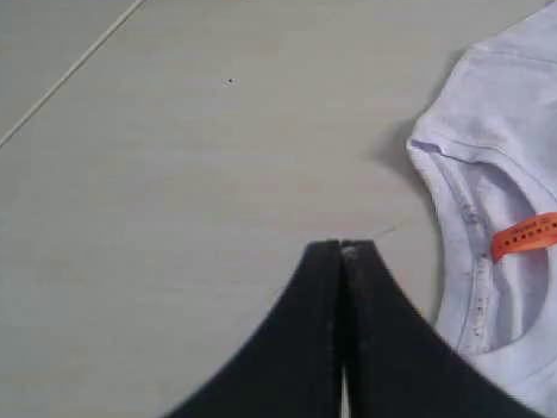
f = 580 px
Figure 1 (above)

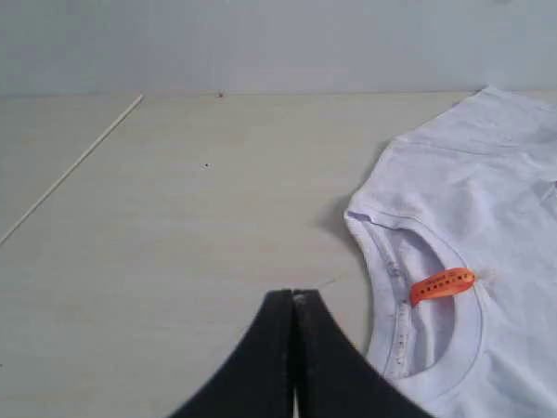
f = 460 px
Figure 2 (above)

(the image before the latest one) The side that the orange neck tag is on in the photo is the right.
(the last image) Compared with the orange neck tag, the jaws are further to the left in the image.
